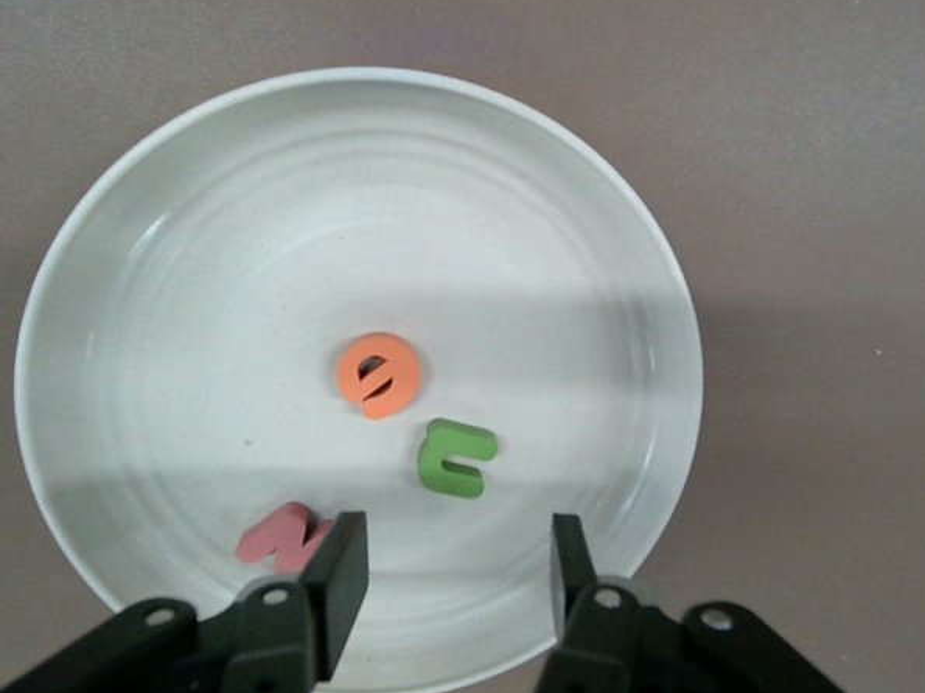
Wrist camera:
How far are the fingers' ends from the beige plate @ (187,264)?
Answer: roughly 0.115 meters
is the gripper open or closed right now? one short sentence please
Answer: the gripper is open.
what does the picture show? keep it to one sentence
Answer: a black two-fingered gripper is over a round white dish holding an orange, a green and a pink letter-shaped piece, on a brownish-grey surface.
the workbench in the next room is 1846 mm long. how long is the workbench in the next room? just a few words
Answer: 1846 mm long
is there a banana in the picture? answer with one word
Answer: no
